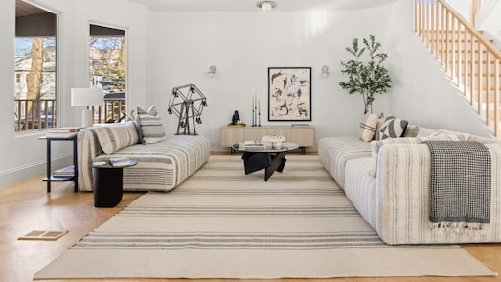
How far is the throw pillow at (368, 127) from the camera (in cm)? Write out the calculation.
Opposite edges: (371, 113), (365, 142)
True span ~ 41.8 cm
Span in pixels = sqrt((371 - 365)**2 + (142 - 113)**2) = 30 px
Focal length ~ 380 px
Depth = focal length * true span / span in pixels = 380 * 41.8 / 30 = 529.5 cm
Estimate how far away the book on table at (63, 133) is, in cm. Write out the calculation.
Opposite edges: (46, 133), (78, 131)
True span ~ 36.8 cm
Span in pixels = sqrt((78 - 46)**2 + (133 - 131)**2) = 32 px
Depth = focal length * true span / span in pixels = 380 * 36.8 / 32 = 437.0 cm
